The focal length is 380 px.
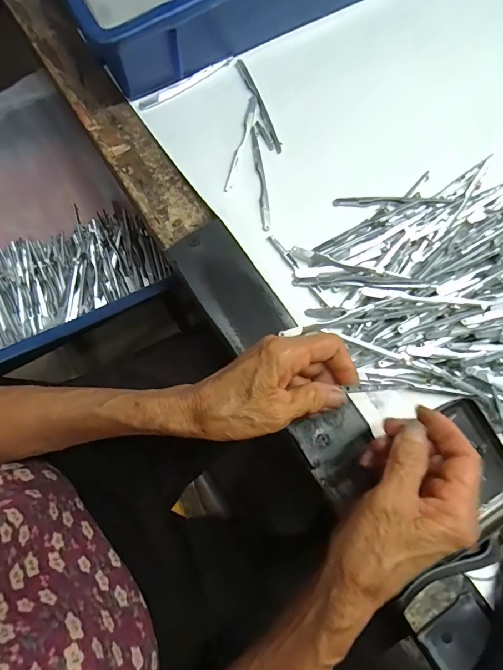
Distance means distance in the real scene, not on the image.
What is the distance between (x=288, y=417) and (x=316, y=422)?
7.5 centimetres

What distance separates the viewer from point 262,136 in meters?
0.355

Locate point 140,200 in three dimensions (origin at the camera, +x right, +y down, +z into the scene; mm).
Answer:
(-98, -119, 336)

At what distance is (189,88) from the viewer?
0.364m

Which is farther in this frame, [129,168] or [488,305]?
[129,168]

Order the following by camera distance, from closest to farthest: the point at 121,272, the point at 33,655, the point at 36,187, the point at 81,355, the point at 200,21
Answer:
the point at 33,655 → the point at 200,21 → the point at 81,355 → the point at 121,272 → the point at 36,187

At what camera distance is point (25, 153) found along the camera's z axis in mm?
506

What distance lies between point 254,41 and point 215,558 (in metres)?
0.540

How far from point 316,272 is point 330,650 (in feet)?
0.854

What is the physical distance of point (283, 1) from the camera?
33.9cm

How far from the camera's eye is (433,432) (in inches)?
9.66

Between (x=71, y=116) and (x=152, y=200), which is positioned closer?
(x=152, y=200)

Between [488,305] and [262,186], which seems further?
[262,186]

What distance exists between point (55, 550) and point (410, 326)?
1.022 feet

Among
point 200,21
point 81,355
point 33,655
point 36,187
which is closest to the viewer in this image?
point 33,655

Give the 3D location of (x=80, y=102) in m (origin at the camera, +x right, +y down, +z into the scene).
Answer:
(-0.160, -0.218, 0.358)

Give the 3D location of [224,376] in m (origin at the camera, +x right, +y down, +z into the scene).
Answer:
(-0.017, 0.026, 0.239)

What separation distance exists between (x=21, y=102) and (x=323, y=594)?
1.934 feet

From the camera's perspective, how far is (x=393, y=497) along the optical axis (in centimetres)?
21.4

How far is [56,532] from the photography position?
27.0cm

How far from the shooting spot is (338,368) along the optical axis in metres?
0.254

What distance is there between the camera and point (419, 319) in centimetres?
31.5

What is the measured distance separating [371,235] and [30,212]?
0.463 metres
